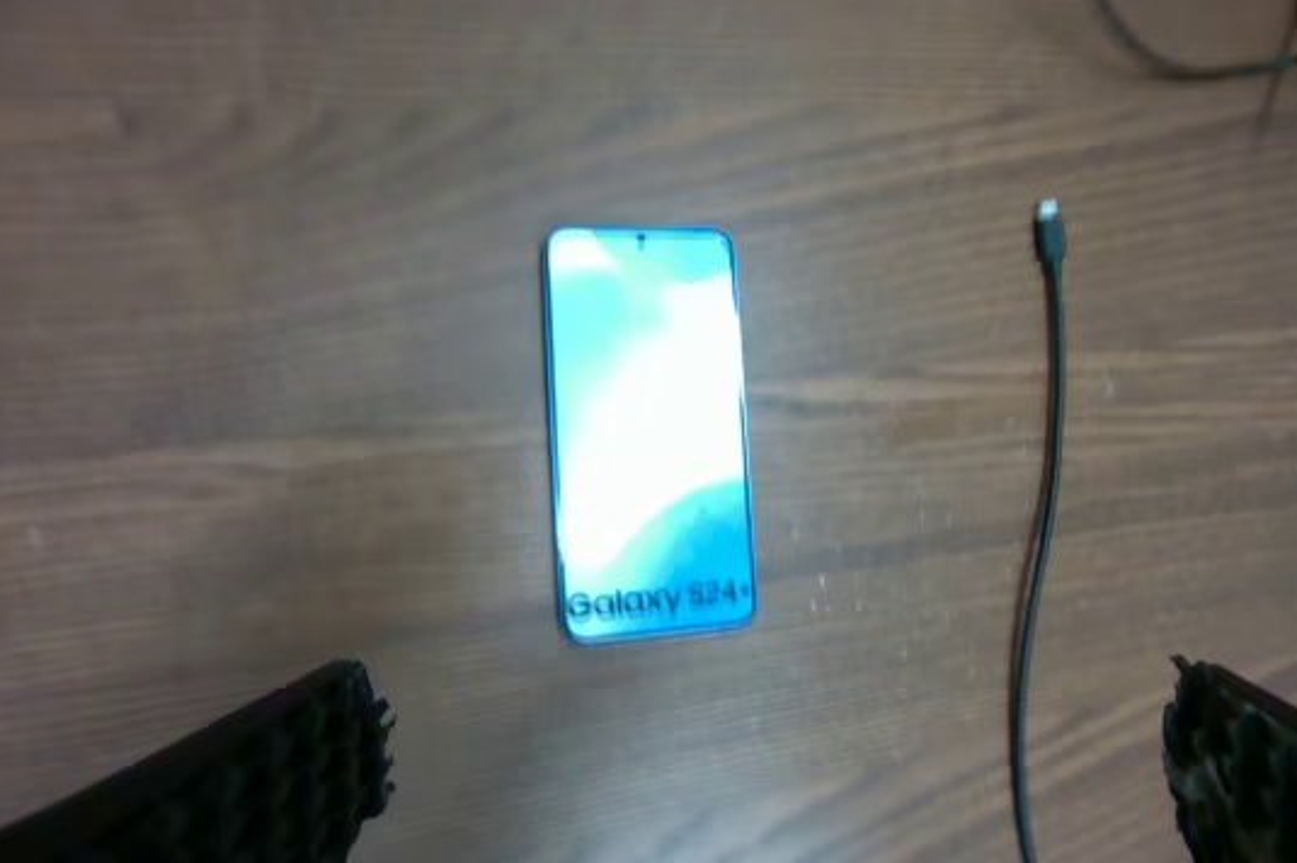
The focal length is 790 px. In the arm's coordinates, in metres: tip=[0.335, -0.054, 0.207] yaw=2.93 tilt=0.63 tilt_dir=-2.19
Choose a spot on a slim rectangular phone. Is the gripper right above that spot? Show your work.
Slim rectangular phone: at (646, 381)
Going straight down, the gripper lands at: (592, 577)
Error right in the picture ≈ 0.018 m
Error up in the picture ≈ 0.075 m
Picture right, in the arm's axes = (cos(yaw), sin(yaw)) = (cos(2.93), sin(2.93)) = (-0.978, 0.210)
Picture up, in the arm's axes = (-sin(yaw), cos(yaw)) = (-0.210, -0.978)
Move = error right × picture right + error up × picture up = 0.018 × (-0.978, 0.210) + 0.075 × (-0.210, -0.978) = (-0.033, -0.070) m
Target = tip + move = (0.335, -0.054) + (-0.033, -0.070) = (0.302, -0.124) m
Length of the move = √((-0.033)² + (-0.070)²) = 0.077 m
Lined up (within 0.02 m)? 0.077 ≥ 0.02, so no
